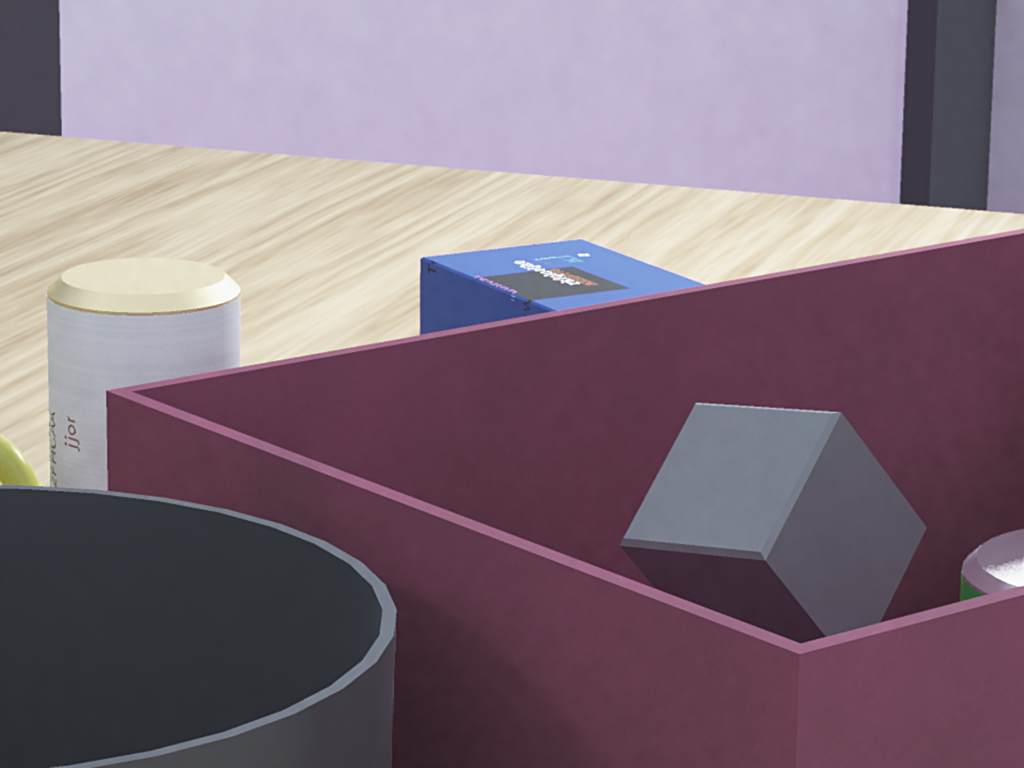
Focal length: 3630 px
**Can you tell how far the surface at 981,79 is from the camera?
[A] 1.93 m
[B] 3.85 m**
[B] 3.85 m

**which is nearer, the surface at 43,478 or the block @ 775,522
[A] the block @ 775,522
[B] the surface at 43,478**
[A] the block @ 775,522

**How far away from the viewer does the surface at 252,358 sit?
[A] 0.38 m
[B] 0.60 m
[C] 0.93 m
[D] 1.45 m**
[D] 1.45 m

